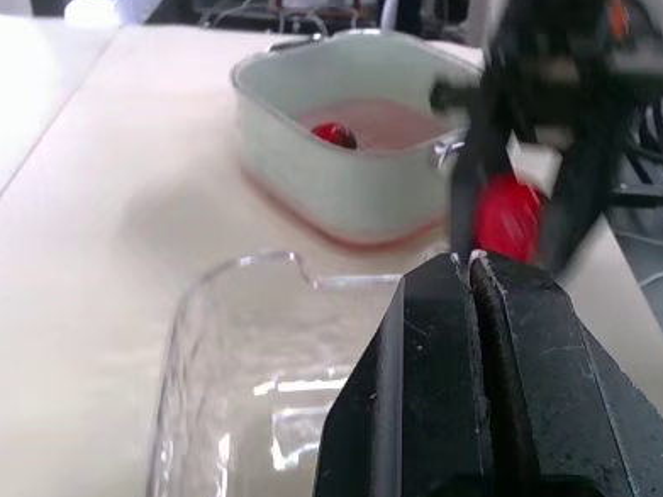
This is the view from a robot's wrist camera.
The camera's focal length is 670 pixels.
Please tell me whether the spot at pixel [233, 168] or the spot at pixel [68, 82] is farther from the camera. Answer: The spot at pixel [68, 82].
Please tell me whether the spot at pixel [472, 263] or the spot at pixel [172, 214] is farther from the camera. Answer: The spot at pixel [172, 214].
Please tell me whether the spot at pixel [46, 409] or the colander at [395, 126] is farther from the camera. Answer: The colander at [395, 126].
Please tell me whether the spot at pixel [26, 168] or the spot at pixel [102, 60] is farther from the camera. Answer: The spot at pixel [102, 60].
How far is it from the colander at [395, 126] over to the spot at pixel [233, 168], in cm? Answer: 12.0 cm.
How far off is the spot at pixel [472, 263] from the spot at pixel [46, 409], in cm? Answer: 27.2 cm.
What's the distance between the spot at pixel [102, 60] and the spot at pixel [26, 168], in cm? Answer: 17.6 cm.
